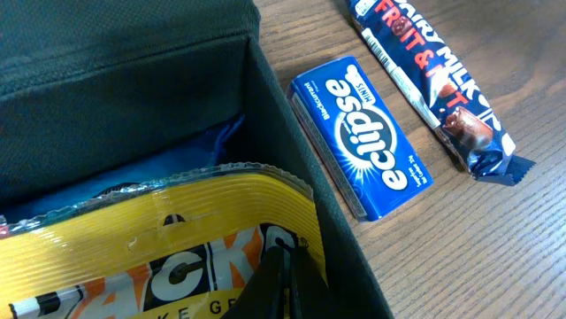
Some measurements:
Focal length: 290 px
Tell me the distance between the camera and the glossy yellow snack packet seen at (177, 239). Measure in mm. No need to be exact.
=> 90 millimetres
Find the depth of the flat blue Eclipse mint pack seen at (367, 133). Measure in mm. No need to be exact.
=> 137 millimetres
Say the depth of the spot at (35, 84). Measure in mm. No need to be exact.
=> 61 millimetres
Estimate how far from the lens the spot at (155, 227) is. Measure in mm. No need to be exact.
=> 87 millimetres
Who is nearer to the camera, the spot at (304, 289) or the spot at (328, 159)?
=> the spot at (304, 289)
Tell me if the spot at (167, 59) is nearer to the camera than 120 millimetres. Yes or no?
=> yes
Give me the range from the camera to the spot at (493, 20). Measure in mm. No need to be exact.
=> 209 millimetres
